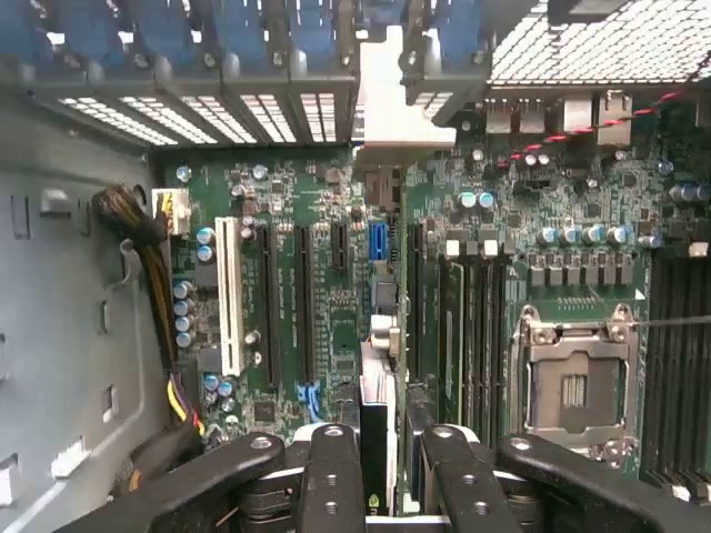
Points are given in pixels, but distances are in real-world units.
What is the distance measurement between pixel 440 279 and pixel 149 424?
0.568ft

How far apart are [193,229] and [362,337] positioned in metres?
0.11

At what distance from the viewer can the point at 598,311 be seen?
0.828 ft

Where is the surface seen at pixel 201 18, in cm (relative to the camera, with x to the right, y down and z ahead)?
(-4.4, -7.3, 12.5)

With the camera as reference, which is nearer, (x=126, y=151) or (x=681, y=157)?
(x=126, y=151)

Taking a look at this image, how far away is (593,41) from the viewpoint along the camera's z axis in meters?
0.17

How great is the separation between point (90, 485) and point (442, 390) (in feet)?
0.58

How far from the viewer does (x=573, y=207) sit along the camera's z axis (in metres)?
0.25

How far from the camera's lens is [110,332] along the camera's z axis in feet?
0.64

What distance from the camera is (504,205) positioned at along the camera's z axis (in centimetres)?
24.7

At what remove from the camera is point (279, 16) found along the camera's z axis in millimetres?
123

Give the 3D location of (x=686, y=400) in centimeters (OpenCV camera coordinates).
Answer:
(19.8, 7.7, 25.8)

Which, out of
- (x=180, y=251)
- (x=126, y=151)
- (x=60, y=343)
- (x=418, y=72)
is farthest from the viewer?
(x=180, y=251)

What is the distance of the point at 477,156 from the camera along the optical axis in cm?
24.0

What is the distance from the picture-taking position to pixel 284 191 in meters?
0.24

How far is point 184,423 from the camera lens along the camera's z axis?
7.84 inches

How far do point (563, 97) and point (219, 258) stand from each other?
19.4cm

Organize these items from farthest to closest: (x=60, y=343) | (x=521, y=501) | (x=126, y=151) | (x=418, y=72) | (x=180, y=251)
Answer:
(x=180, y=251) > (x=126, y=151) > (x=60, y=343) > (x=418, y=72) > (x=521, y=501)

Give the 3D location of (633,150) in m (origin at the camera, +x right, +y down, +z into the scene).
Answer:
(0.159, -0.069, 0.246)

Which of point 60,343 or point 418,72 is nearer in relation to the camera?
point 418,72

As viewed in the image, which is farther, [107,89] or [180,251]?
[180,251]

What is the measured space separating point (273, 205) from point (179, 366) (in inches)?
3.98

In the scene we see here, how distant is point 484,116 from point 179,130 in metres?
0.15
